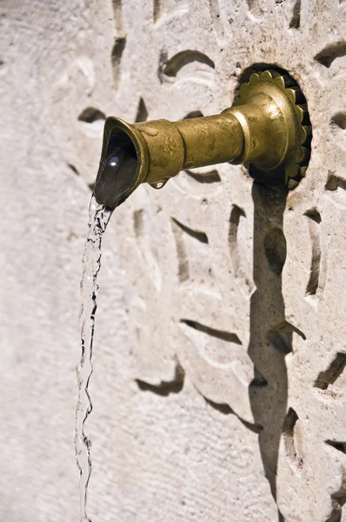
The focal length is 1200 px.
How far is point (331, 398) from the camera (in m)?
0.706
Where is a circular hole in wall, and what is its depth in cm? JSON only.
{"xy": [304, 123], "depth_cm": 68.4}
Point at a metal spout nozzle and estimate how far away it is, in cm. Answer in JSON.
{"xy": [203, 141], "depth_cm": 66.0}
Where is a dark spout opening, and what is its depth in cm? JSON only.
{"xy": [116, 170], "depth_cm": 67.3}
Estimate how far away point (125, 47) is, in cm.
81.0
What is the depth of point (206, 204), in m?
0.773
